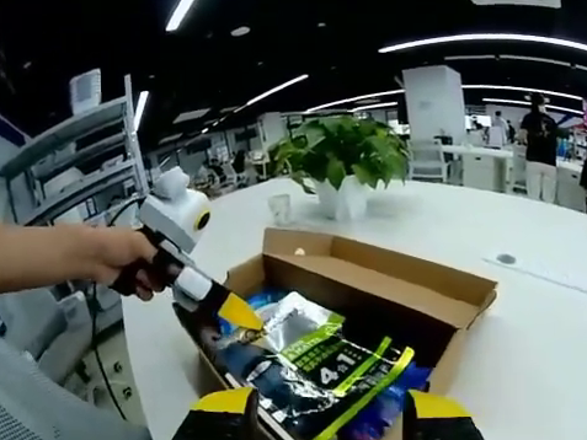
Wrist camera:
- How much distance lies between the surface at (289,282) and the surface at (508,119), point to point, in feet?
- That's roughly 22.5 feet.
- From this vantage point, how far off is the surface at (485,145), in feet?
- About 13.1 feet.
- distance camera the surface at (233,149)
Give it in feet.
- I'd say 20.8 feet.
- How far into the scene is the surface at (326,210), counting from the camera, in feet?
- It's roughly 2.5 feet from the lens.
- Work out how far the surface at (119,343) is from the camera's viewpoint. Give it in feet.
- 5.2 feet, roughly.
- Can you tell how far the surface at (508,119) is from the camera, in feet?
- Estimated at 14.0 feet.
